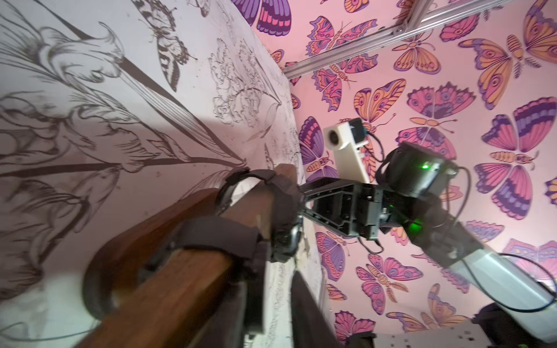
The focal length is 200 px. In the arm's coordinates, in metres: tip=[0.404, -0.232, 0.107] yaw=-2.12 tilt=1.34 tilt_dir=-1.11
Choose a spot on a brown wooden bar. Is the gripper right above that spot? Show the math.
Brown wooden bar: at (184, 300)
Where the gripper would land: (134, 282)
Error right in the image ≈ -0.044 m, after correcting for the viewing angle (in raw pixels, the point is right of the landing spot)
Error up in the image ≈ -0.006 m
Image right, in the arm's axes = (cos(yaw), sin(yaw)) = (cos(-2.12), sin(-2.12)) = (-0.522, -0.853)
Image up, in the arm's axes = (-sin(yaw), cos(yaw)) = (0.853, -0.522)
Move = error right * image right + error up * image up = -0.044 * (-0.522, -0.853) + (-0.006) * (0.853, -0.522) = (0.018, 0.041) m
New position = tip + move = (0.404, -0.232) + (0.018, 0.041) = (0.422, -0.191) m
Distance to move = sqrt(0.018^2 + 0.041^2) = 0.045 m
Lined up (within 0.02 m)? 0.045 >= 0.02, so no
